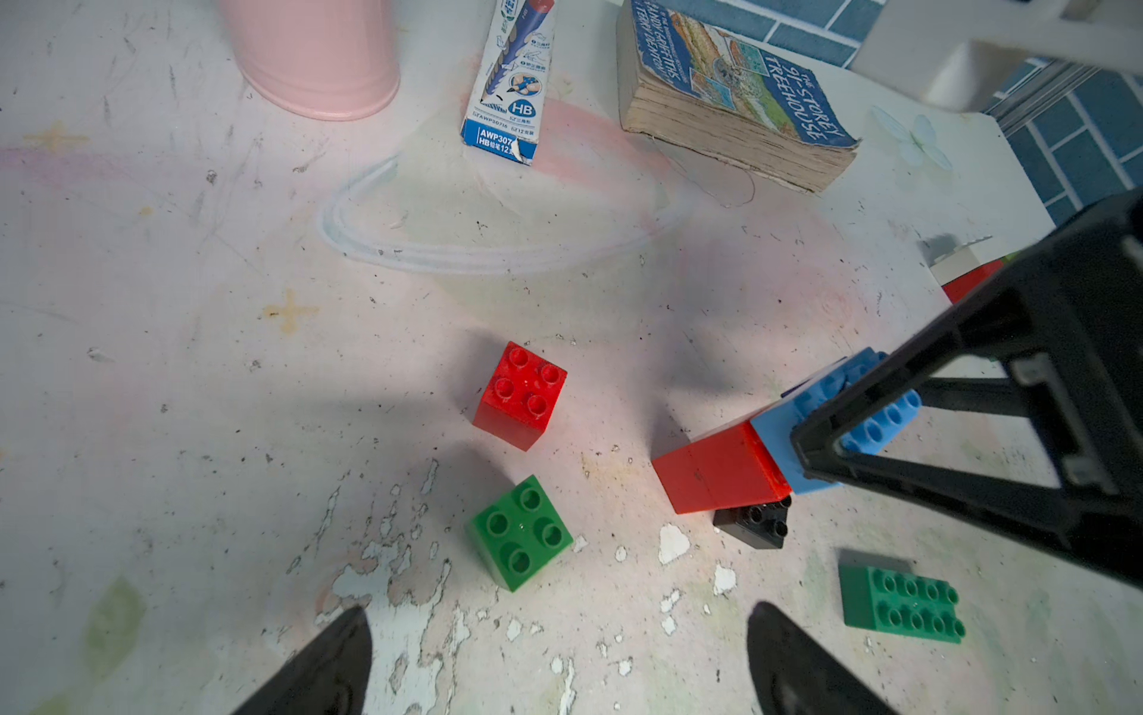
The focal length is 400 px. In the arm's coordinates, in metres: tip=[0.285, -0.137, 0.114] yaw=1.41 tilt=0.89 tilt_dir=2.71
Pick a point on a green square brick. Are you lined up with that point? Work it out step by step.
Green square brick: at (518, 529)
Where the gripper would land, going straight down: (503, 588)
Offset right in the picture: about 0.005 m
Offset up in the picture: about 0.020 m
Picture right, in the arm's axes = (cos(yaw), sin(yaw)) = (cos(1.41), sin(1.41)) = (0.160, 0.987)
Picture up, in the arm's axes = (-sin(yaw), cos(yaw)) = (-0.987, 0.160)
Move = offset right * picture right + offset up * picture up = 0.005 * (0.160, 0.987) + 0.020 * (-0.987, 0.160) = (-0.019, 0.008) m
Goal = tip + move = (0.285, -0.137) + (-0.019, 0.008) = (0.266, -0.129) m
Length of the move = sqrt((-0.019)^2 + 0.008^2) = 0.021 m
Lined up (within 0.02 m)? 0.021 >= 0.02, so no
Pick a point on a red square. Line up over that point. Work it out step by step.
Red square: at (521, 393)
Where the gripper would land, going straight down: (503, 588)
Offset right in the picture: about 0.004 m
Offset up in the picture: about 0.076 m
Picture right, in the arm's axes = (cos(yaw), sin(yaw)) = (cos(1.41), sin(1.41)) = (0.160, 0.987)
Picture up, in the arm's axes = (-sin(yaw), cos(yaw)) = (-0.987, 0.160)
Move = offset right * picture right + offset up * picture up = 0.004 * (0.160, 0.987) + 0.076 * (-0.987, 0.160) = (-0.074, 0.016) m
Goal = tip + move = (0.285, -0.137) + (-0.074, 0.016) = (0.211, -0.121) m
Length of the move = sqrt((-0.074)^2 + 0.016^2) = 0.076 m
Already lined up (within 0.02 m)? 0.076 >= 0.02, so no
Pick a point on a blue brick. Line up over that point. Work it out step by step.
Blue brick: at (787, 413)
Where the gripper would land, going straight down: (503, 588)
Offset right in the picture: about 0.089 m
Offset up in the picture: about 0.056 m
Picture right, in the arm's axes = (cos(yaw), sin(yaw)) = (cos(1.41), sin(1.41)) = (0.160, 0.987)
Picture up, in the arm's axes = (-sin(yaw), cos(yaw)) = (-0.987, 0.160)
Move = offset right * picture right + offset up * picture up = 0.089 * (0.160, 0.987) + 0.056 * (-0.987, 0.160) = (-0.041, 0.097) m
Goal = tip + move = (0.285, -0.137) + (-0.041, 0.097) = (0.244, -0.040) m
Length of the move = sqrt((-0.041)^2 + 0.097^2) = 0.105 m
Already lined up (within 0.02 m)? 0.105 >= 0.02, so no
